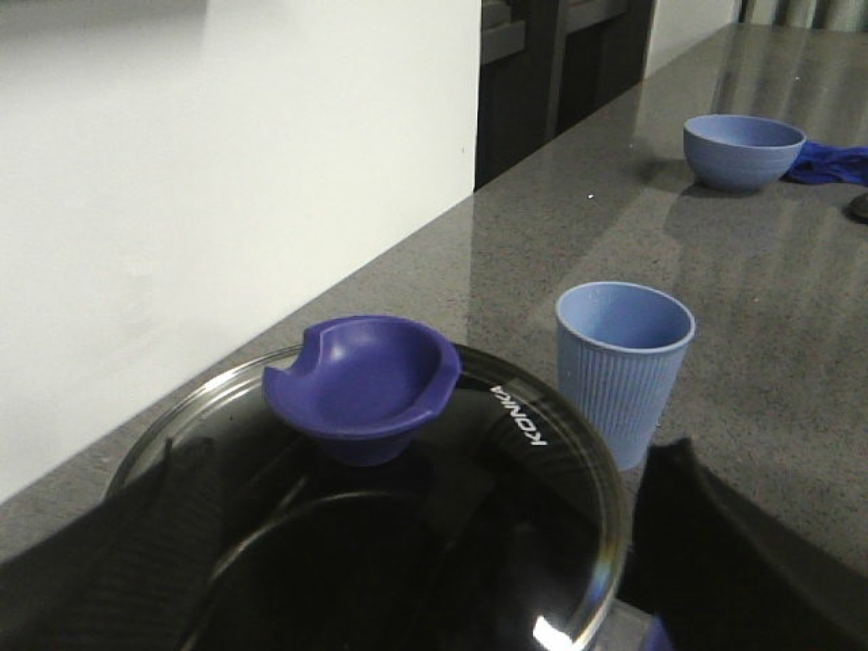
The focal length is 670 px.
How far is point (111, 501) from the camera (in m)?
0.08
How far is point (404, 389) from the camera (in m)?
0.21
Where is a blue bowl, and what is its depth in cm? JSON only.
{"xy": [734, 152], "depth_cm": 75.7}
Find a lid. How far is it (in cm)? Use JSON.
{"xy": [480, 541], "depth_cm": 21.7}
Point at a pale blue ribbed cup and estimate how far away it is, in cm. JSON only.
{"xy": [625, 332], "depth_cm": 43.4}
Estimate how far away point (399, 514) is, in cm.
22.4
